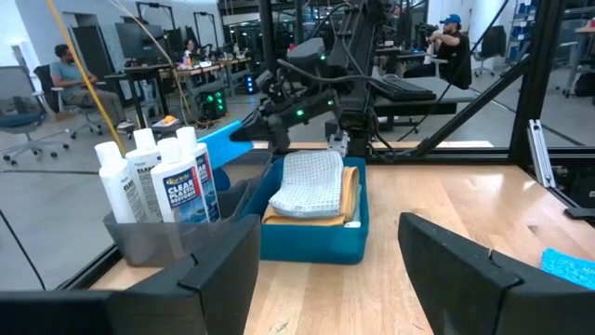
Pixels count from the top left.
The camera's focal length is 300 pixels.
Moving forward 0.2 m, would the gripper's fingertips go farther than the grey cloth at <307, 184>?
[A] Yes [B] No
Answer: B
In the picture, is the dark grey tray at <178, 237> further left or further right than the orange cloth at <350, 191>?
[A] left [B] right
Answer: A
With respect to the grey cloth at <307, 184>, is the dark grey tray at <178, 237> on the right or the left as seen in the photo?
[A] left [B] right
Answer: A
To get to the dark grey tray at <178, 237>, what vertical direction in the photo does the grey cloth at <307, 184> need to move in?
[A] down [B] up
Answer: A
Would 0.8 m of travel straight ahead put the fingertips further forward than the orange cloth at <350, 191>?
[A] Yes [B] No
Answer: A
